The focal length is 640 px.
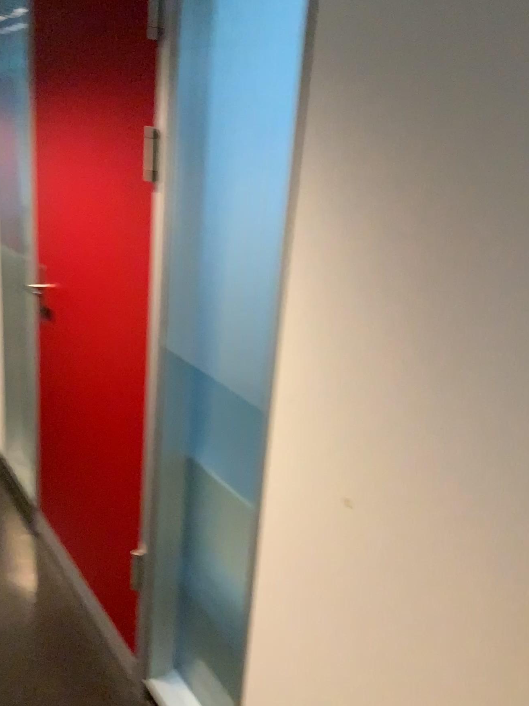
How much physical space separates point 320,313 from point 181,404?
0.66m

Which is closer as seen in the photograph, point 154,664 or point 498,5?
point 498,5

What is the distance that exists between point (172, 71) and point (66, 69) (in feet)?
1.96

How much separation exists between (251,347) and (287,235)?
42 centimetres

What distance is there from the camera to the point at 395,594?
40.0 inches

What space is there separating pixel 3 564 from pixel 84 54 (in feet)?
6.00

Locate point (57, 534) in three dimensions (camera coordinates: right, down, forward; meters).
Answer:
(-0.78, 0.69, 2.44)

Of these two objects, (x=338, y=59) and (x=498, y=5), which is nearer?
(x=498, y=5)

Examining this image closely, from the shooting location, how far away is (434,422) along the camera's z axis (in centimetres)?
90

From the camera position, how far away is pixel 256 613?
4.10 feet

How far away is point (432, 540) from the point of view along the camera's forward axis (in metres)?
0.95

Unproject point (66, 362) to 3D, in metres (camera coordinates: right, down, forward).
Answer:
(-0.66, 0.03, 2.13)

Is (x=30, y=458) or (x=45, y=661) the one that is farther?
(x=30, y=458)

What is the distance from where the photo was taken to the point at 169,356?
1605 mm

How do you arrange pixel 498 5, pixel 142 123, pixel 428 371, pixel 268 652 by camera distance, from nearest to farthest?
pixel 498 5
pixel 428 371
pixel 268 652
pixel 142 123

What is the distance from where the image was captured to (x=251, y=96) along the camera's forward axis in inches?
50.9

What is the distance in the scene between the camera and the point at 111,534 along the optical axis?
1959mm

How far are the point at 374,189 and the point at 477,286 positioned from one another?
232 millimetres

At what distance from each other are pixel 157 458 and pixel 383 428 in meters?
0.84

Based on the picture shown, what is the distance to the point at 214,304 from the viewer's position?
5.03ft

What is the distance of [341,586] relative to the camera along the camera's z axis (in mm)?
1113

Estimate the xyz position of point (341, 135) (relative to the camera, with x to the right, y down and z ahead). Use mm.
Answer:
(118, -334, 985)

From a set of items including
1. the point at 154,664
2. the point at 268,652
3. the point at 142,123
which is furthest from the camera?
the point at 154,664
